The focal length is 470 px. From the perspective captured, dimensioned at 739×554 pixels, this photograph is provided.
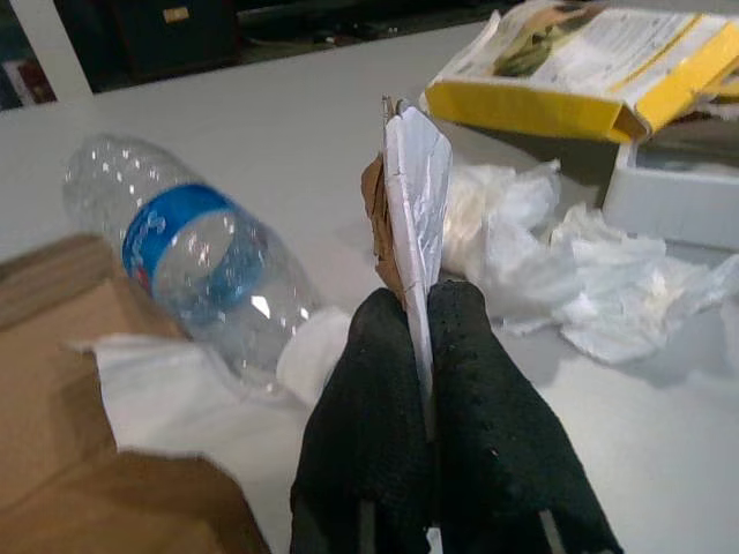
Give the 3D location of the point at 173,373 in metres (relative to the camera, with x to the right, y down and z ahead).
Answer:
(-0.065, 0.032, 0.153)

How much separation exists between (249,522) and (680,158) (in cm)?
28.7

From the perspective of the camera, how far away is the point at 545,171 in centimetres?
20.5

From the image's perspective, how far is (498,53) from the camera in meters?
0.308

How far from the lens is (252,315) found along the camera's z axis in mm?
165

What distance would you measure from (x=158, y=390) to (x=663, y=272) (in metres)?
0.198

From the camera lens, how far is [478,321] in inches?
2.98

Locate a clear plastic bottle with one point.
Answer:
[191, 260]

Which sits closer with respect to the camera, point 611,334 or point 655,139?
point 611,334

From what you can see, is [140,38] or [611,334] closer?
[611,334]

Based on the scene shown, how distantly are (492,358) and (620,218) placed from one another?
0.576 ft

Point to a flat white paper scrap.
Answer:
[412, 196]

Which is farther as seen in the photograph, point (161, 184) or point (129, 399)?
point (161, 184)

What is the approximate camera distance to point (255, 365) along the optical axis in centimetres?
15.5

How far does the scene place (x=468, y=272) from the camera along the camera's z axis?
0.180 m

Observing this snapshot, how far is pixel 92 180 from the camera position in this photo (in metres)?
0.192

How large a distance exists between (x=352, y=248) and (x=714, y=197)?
0.522 feet

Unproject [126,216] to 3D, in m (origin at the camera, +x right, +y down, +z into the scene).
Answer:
(-0.096, -0.024, 0.181)

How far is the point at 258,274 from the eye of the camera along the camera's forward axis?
169 mm
